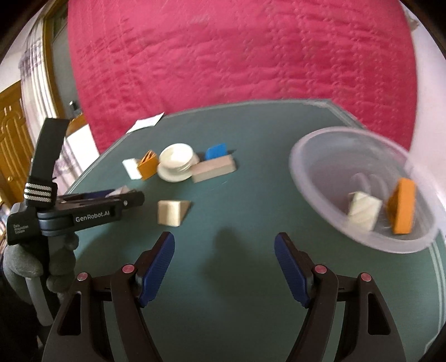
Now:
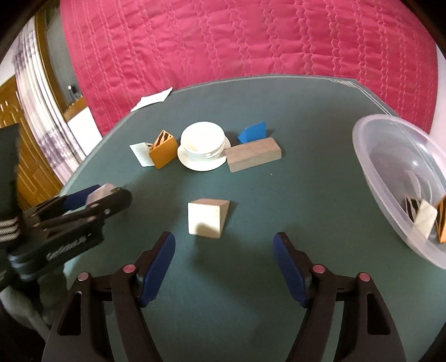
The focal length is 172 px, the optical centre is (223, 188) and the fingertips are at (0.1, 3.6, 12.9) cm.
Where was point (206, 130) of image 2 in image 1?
[179, 149]
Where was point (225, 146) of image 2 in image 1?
[193, 162]
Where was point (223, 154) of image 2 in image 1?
[191, 168]
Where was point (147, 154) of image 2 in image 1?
[135, 169]
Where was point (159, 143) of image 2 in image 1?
[145, 160]
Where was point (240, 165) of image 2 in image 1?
[201, 176]
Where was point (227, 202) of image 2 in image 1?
[186, 202]
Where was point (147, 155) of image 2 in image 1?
[136, 169]
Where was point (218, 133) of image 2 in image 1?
[188, 152]
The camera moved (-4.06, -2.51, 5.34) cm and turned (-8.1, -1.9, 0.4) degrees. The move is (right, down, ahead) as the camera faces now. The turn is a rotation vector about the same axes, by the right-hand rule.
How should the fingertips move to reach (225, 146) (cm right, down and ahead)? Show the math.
Match in image 1: (193, 162)
Lens distortion: small
With the camera's turn undone = (193, 162) rotated by (8.1, 1.9, -0.4) degrees = (198, 137)
Parallax in x = 198 - 225 = -27 px
Pixels from centre = 198 - 223 = -25 px
Depth = (focal length * move right - pixels from centre * move ahead) / parallax = (172 * (-4.06) - (-25) * 5.34) / (-27) = (-698.32 - (-133.5)) / (-27) = -564.82 / (-27) = 20.9 cm
Right of the camera ≈ 0.3 cm
Down from the camera ≈ -5.3 cm
From the fingertips = (right, down, depth) - fingertips = (0.3, -5.3, 20.9) - (0.1, 3.6, 12.9) = (0.2, -8.9, 8.0) cm
Between the fingers? no
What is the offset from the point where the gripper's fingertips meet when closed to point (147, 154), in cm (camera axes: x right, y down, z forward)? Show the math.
Match in image 1: (135, 169)
Lens distortion: too large to triangulate
Depth by eye ≈ 21.3 cm
Right of the camera ≈ -10.3 cm
Down from the camera ≈ -4.5 cm
From the fingertips = (right, down, depth) - fingertips = (-10.3, -4.5, 21.3) - (0.1, 3.6, 12.9) = (-10.4, -8.1, 8.4) cm
Between the fingers? no
